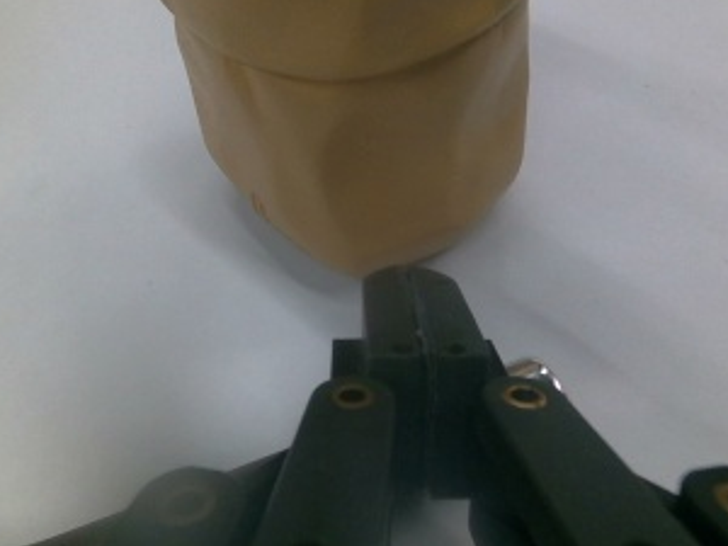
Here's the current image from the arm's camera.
Say the depth of the spot at pixel (66,163).
Answer:
165 mm
So is the spot at pixel (544,178) further from the camera than 90 mm, would you say?
Answer:
yes
Say the depth of the spot at pixel (459,127).
Answer:
104 mm
